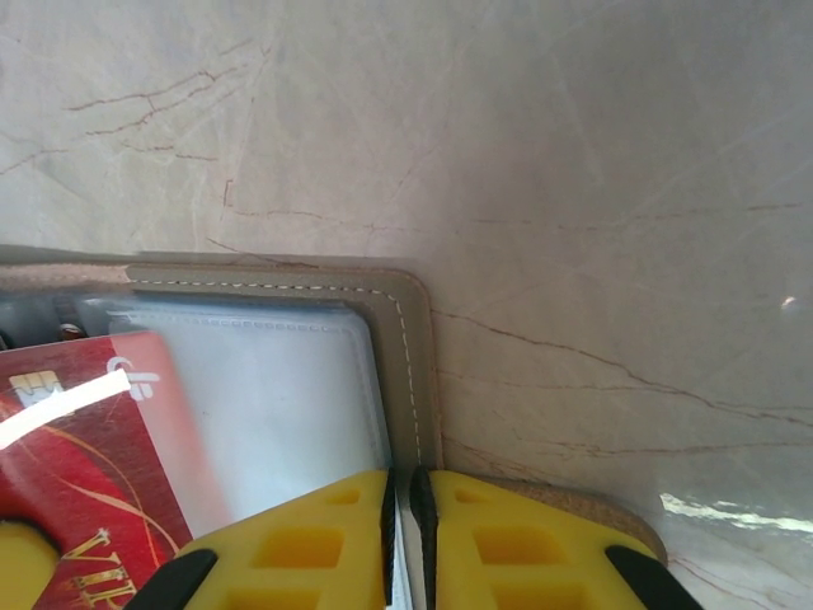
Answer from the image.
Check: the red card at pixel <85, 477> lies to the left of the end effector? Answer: yes
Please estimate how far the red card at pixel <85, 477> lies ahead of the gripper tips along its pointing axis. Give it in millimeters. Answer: 13 mm
